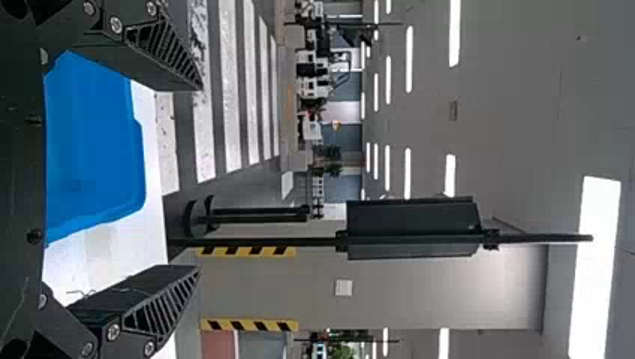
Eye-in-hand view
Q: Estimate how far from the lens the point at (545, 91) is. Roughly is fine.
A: 8 ft
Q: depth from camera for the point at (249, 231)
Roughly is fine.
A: 9 ft
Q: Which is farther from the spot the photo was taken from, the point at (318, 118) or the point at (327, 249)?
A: The point at (318, 118)
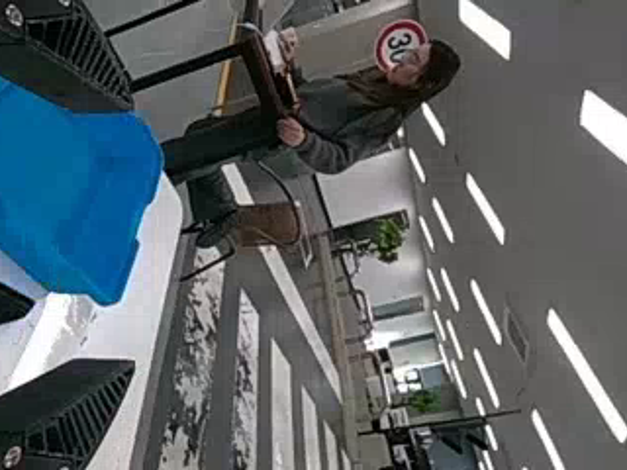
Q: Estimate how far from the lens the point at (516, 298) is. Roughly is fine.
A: 19 ft
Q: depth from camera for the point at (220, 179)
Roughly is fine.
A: 6 ft
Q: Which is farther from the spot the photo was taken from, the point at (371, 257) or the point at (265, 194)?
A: The point at (371, 257)
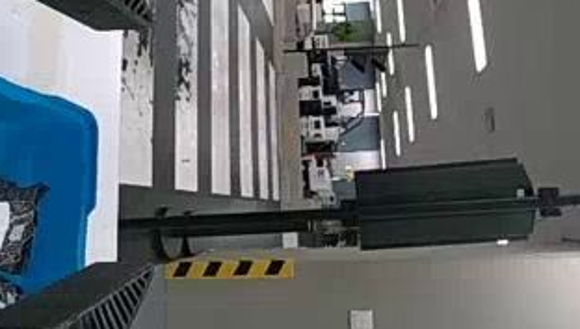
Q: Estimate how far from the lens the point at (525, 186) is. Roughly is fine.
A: 5 ft
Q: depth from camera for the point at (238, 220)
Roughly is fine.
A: 6 ft
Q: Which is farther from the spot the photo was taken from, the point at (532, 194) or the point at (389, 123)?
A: The point at (389, 123)
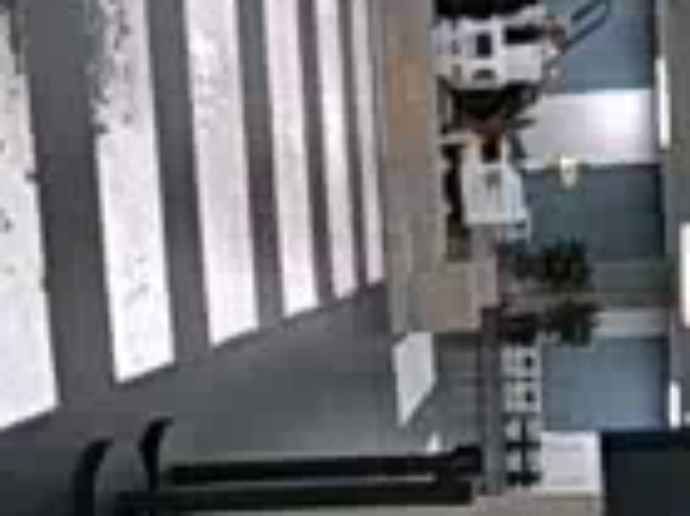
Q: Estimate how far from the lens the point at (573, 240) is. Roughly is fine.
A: 44 ft
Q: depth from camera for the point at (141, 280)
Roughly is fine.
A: 10 ft
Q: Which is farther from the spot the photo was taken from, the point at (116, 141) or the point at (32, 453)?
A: The point at (116, 141)
